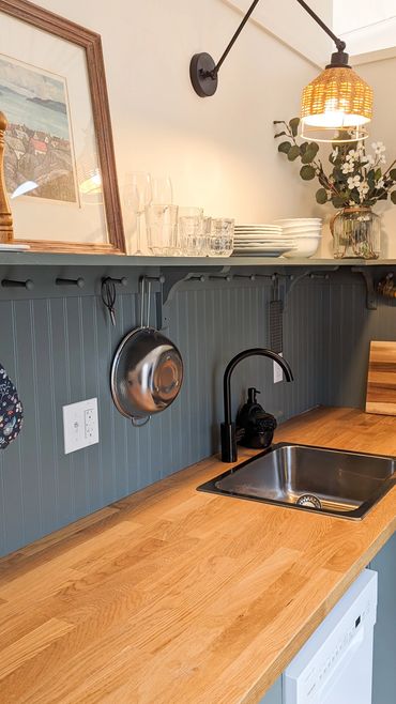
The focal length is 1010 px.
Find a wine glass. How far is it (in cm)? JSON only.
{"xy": [138, 199], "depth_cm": 247.6}
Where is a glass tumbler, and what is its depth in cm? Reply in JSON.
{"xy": [162, 229], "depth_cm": 247.1}
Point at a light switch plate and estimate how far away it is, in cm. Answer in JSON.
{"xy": [80, 425], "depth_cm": 239.8}
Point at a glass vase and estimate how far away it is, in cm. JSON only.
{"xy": [355, 233], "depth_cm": 332.3}
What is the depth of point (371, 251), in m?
3.323
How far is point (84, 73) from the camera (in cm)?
232.8
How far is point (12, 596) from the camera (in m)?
2.077
